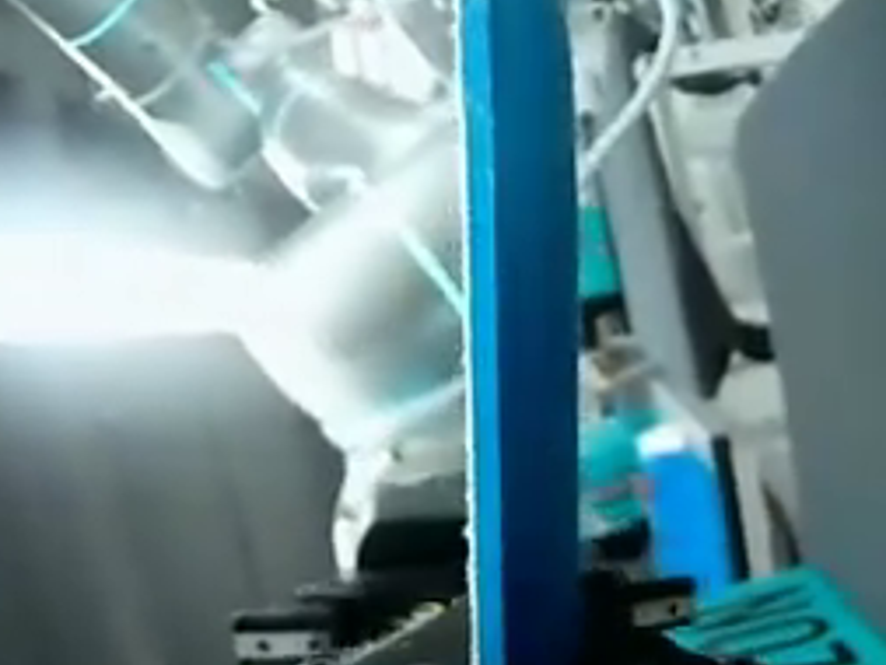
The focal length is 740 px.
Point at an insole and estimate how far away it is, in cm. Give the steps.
Location: (516, 358)
Edges: (470, 538), (578, 536)
Size in pixels = √((578 - 470)² + (538 - 536)²) = 108 px
Actual size ≈ 1.2 cm
Depth = focal length × actual size / size in pixels = 740 × 1.2 / 108 = 8.2 cm
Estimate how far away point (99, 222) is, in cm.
304.8
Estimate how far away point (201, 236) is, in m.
3.94
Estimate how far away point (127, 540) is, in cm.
302.8
